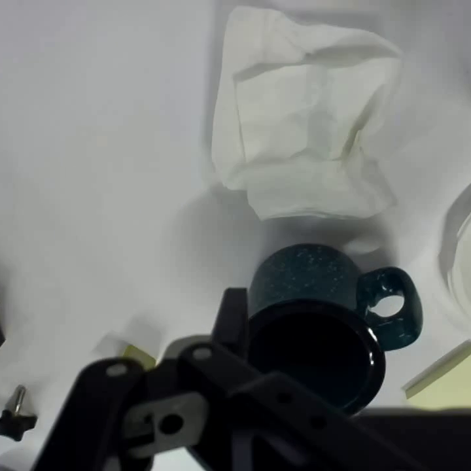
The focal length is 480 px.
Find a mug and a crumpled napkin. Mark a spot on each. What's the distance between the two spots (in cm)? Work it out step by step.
Mug: at (303, 278), depth ≈ 31.3 cm
Crumpled napkin: at (312, 125), depth ≈ 33.0 cm
Difference in the image plane ≈ 10.4 cm
Depth difference = 33.0 − 31.3 = 1.7 cm
Straight-line distance = √(difference in the image plane² + depth difference²) = √(10.4² + 1.7²) = 10.5 cm
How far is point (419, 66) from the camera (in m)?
0.31
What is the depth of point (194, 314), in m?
0.41
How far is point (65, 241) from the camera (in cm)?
38.3
